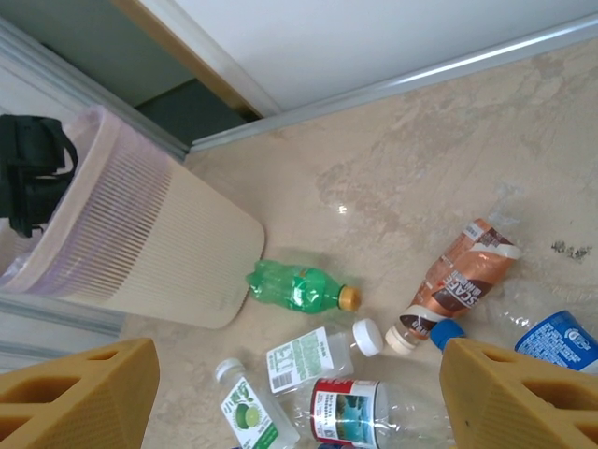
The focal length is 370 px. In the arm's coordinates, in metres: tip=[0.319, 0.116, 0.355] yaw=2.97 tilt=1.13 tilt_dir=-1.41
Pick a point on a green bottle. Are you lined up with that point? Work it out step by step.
Green bottle: pixel (299, 285)
Where the gripper would land if lowered straight down: (518, 426)
Offset right in the picture ~ -0.202 m
Offset up in the picture ~ 0.164 m
Picture right, in the arm's axes = (cos(yaw), sin(yaw)) = (cos(2.97), sin(2.97)) = (-0.985, 0.171)
Picture up, in the arm's axes = (-sin(yaw), cos(yaw)) = (-0.171, -0.985)
Move = offset right * picture right + offset up * picture up = -0.202 * (-0.985, 0.171) + 0.164 * (-0.171, -0.985) = (0.171, -0.196) m
Goal = tip + move = (0.319, 0.116) + (0.171, -0.196) = (0.490, -0.080) m
Distance to move = sqrt(0.171**2 + (-0.196)**2) = 0.260 m
Lined up (within 0.02 m)? 0.260 >= 0.02, so no
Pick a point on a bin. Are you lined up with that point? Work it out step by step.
Bin: pixel (159, 253)
Where the gripper would land if lowered straight down: (518, 426)
Offset right in the picture ~ -0.313 m
Offset up in the picture ~ 0.184 m
Picture right, in the arm's axes = (cos(yaw), sin(yaw)) = (cos(2.97), sin(2.97)) = (-0.985, 0.171)
Picture up, in the arm's axes = (-sin(yaw), cos(yaw)) = (-0.171, -0.985)
Move = offset right * picture right + offset up * picture up = -0.313 * (-0.985, 0.171) + 0.184 * (-0.171, -0.985) = (0.277, -0.235) m
Goal = tip + move = (0.319, 0.116) + (0.277, -0.235) = (0.596, -0.119) m
Distance to move = sqrt(0.277**2 + (-0.235)**2) = 0.363 m
Lined up (within 0.02 m)? 0.363 >= 0.02, so no
